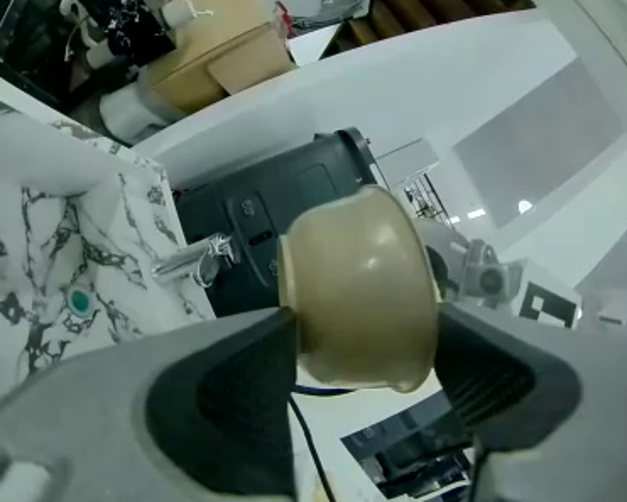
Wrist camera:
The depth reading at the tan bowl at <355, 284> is 9.1 centimeters.
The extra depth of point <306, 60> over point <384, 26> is 55.4 centimeters.
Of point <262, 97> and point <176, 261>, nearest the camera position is point <176, 261>.
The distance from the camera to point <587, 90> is 137.0 centimeters.
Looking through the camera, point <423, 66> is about 87.9 centimeters away.
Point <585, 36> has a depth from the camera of 51.8 centimeters.
